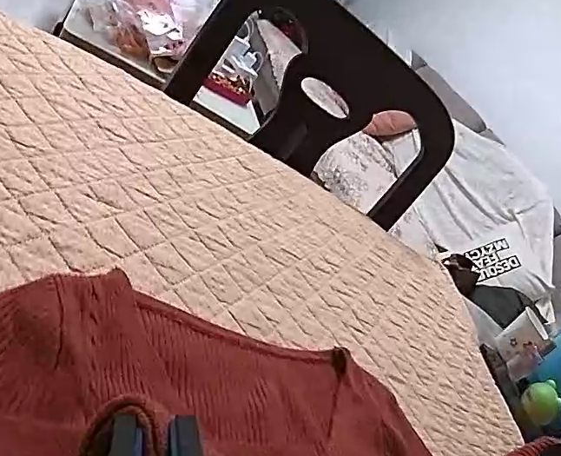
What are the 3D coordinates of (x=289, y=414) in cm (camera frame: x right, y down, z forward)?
(0.8, 11.0, 30.7)

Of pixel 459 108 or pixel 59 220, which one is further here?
pixel 459 108

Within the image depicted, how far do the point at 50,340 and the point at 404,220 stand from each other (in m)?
2.044

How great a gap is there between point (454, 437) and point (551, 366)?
0.384m

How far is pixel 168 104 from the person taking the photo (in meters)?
0.500

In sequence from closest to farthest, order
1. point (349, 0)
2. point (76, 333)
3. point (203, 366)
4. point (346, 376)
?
point (76, 333) < point (203, 366) < point (346, 376) < point (349, 0)

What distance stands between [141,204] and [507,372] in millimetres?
605

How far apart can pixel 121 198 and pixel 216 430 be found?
0.550 feet

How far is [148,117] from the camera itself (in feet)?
1.490

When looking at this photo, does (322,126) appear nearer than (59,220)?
No

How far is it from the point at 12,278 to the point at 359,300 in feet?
1.114

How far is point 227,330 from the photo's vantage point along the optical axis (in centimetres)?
32.0

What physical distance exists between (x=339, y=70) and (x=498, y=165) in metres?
1.873

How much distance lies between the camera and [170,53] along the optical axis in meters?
1.330

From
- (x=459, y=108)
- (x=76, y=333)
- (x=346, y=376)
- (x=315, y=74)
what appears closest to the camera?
(x=76, y=333)

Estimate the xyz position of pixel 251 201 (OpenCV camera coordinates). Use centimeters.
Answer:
(-2.6, -2.4, 47.6)

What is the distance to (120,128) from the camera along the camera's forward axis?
40.7 centimetres

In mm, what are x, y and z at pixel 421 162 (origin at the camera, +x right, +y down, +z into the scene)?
(211, -97, 770)

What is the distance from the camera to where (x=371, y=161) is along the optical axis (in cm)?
239.4

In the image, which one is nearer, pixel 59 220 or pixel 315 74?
pixel 59 220

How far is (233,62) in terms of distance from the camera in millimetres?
1704

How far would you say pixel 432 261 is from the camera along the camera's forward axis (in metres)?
0.778

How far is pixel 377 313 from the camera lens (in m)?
0.508
